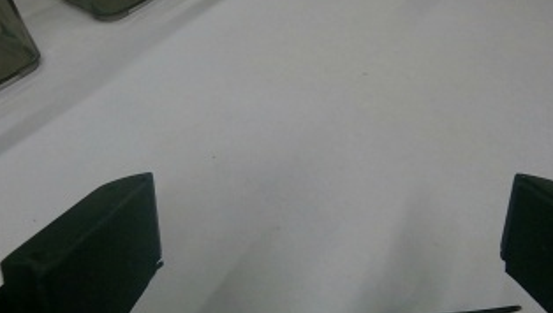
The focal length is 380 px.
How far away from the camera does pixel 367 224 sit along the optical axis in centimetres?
13.5

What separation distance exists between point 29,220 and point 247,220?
0.07m

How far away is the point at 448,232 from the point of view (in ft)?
0.44

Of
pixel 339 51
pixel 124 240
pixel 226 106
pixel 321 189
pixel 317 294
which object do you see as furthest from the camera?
pixel 339 51

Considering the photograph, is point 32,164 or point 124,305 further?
point 32,164

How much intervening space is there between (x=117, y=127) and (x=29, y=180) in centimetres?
3.6

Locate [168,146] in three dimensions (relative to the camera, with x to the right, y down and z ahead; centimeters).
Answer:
(-4.2, -0.4, 15.3)

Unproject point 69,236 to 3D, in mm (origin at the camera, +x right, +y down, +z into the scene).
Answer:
(-35, 13, 65)

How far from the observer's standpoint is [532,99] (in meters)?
0.18

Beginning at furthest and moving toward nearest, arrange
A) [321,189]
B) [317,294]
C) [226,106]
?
[226,106] → [321,189] → [317,294]

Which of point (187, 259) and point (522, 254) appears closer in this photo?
point (522, 254)

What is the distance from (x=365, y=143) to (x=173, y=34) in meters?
0.11

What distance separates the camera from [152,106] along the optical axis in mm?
166

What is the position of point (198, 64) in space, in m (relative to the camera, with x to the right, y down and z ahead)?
(-0.037, -0.044, 0.185)

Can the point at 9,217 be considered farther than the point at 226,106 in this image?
No

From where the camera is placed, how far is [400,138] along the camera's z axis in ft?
0.53

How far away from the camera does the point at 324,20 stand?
0.705ft

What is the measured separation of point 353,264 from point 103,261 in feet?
0.27

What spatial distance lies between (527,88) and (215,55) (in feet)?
0.52

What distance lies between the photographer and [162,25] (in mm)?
203

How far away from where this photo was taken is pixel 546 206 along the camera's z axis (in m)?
0.07

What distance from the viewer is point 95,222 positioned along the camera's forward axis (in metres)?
0.07

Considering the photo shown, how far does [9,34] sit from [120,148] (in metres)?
0.07
